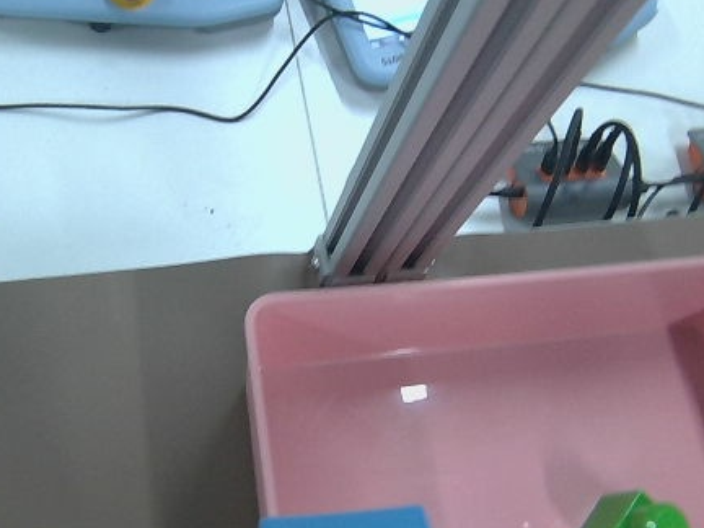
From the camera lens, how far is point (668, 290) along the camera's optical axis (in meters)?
0.440

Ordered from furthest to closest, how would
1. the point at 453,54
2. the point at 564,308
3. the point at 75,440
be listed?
the point at 564,308 > the point at 75,440 > the point at 453,54

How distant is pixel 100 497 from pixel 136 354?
0.269 feet

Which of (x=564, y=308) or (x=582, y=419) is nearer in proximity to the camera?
(x=564, y=308)

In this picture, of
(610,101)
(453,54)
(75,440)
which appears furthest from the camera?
(610,101)

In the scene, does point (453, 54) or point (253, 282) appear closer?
point (453, 54)

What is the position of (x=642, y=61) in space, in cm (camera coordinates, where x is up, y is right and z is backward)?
(18.8, 27.0, -74.3)

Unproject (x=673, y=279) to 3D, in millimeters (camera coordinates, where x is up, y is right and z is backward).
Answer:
(-9, 173, -424)

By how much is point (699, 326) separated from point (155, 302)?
1.146ft

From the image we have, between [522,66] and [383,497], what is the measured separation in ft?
0.827

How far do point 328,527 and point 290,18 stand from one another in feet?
1.956

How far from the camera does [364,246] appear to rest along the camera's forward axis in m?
0.412

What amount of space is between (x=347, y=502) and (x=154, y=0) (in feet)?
1.404

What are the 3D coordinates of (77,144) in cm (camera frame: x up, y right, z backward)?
(9.4, -21.6, -59.0)

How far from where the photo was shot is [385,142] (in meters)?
0.340

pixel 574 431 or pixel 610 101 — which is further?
pixel 610 101

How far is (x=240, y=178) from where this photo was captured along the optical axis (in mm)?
609

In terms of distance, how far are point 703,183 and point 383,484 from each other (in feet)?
1.225

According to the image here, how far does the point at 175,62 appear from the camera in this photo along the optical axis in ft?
2.084

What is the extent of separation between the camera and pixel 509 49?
270 mm

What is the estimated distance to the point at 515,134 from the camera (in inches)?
12.96

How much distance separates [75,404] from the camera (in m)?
0.409

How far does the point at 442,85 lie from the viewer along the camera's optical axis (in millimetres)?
284
